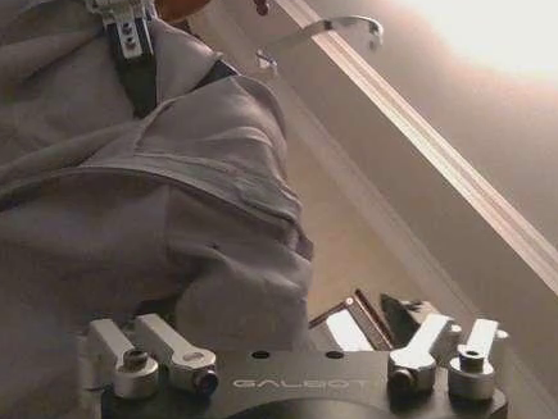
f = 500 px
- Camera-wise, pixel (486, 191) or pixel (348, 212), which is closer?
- pixel (486, 191)
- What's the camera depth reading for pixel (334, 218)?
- about 3.76 metres
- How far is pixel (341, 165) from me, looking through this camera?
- about 3.89 metres
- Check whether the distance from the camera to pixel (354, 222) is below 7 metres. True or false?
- true
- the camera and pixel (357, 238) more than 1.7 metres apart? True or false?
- true
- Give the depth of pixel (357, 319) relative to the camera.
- about 3.46 metres
